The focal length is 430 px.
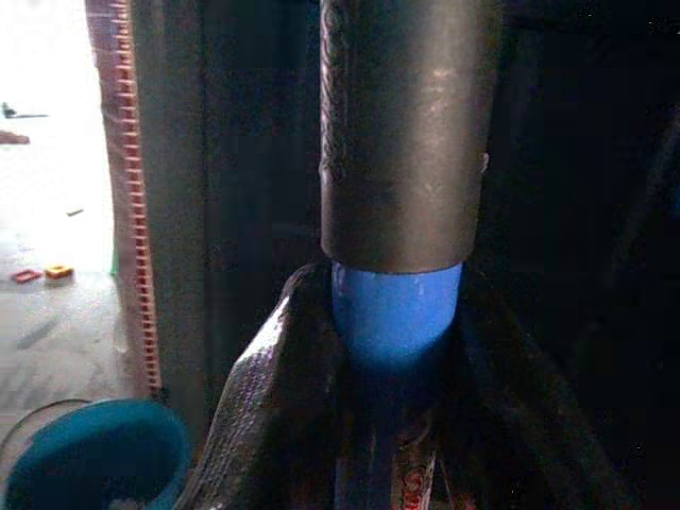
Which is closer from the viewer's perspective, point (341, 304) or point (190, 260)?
point (341, 304)

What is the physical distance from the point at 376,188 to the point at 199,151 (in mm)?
697

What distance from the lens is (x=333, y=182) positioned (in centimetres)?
6.2

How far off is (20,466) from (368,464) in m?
0.842

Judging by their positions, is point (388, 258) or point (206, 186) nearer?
point (388, 258)

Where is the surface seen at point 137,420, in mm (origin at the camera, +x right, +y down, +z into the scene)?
(-380, 318, 805)

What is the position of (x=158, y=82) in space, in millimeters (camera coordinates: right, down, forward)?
(-268, -247, 633)

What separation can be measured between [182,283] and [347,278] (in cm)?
77.8

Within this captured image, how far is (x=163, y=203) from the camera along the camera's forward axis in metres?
0.711

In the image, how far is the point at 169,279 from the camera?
770mm

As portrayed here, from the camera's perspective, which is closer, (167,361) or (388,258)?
(388,258)

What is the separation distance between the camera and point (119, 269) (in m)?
0.831

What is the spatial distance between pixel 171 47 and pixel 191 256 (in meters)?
0.339

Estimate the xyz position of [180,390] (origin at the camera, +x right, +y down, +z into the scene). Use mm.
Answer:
(-328, 286, 878)

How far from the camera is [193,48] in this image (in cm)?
64.2

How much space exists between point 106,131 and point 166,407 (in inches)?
19.61

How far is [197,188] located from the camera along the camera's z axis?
2.370 ft

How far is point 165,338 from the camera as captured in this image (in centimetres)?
81.4

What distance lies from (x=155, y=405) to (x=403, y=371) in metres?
0.856

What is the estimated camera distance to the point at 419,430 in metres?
0.074

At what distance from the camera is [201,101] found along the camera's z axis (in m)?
0.666
